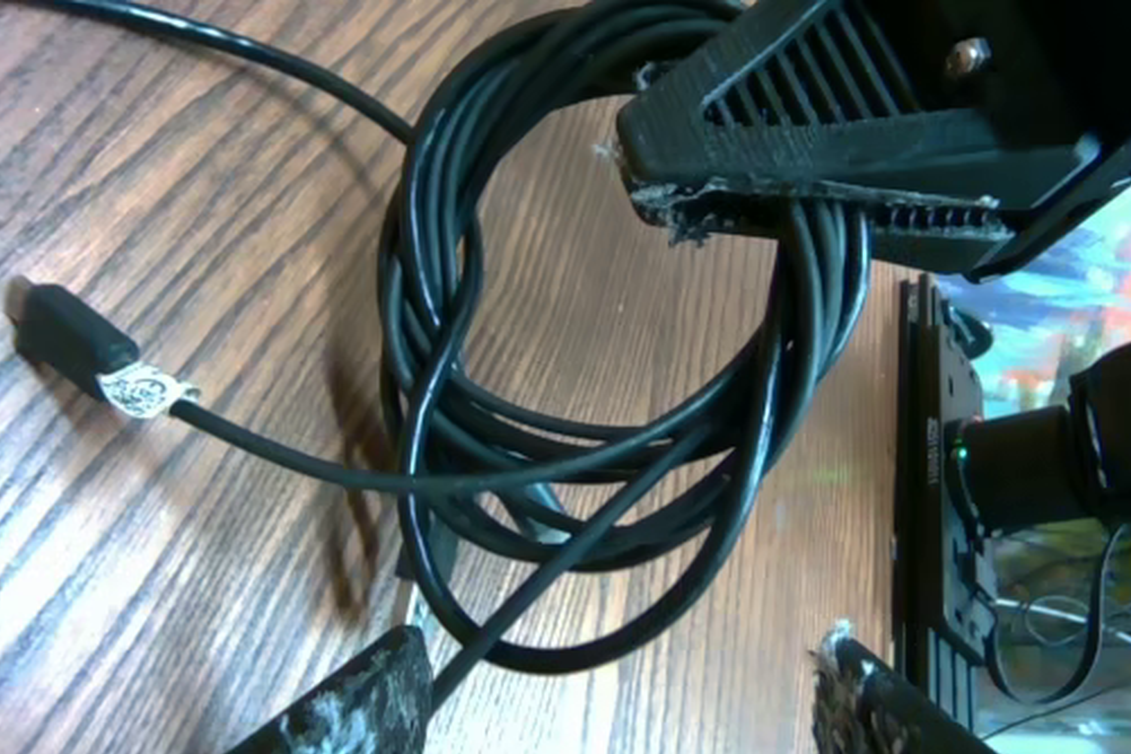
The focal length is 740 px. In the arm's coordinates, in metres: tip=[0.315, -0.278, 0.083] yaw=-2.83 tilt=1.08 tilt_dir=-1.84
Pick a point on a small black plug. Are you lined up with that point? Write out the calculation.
Small black plug: pixel (68, 337)
Where the gripper would land if it went straight down: (306, 672)
Error right in the picture: about -0.058 m
Error up in the picture: about 0.055 m
Picture right, in the arm's axes = (cos(yaw), sin(yaw)) = (cos(-2.83), sin(-2.83)) = (-0.952, -0.307)
Picture up, in the arm's axes = (-sin(yaw), cos(yaw)) = (0.307, -0.952)
Move = error right * picture right + error up * picture up = -0.058 * (-0.952, -0.307) + 0.055 * (0.307, -0.952) = (0.072, -0.035) m
New position = tip + move = (0.315, -0.278) + (0.072, -0.035) = (0.387, -0.313) m
Distance to move = sqrt(0.072^2 + (-0.035)^2) = 0.080 m
Lined up (within 0.02 m)? 0.080 >= 0.02, so no
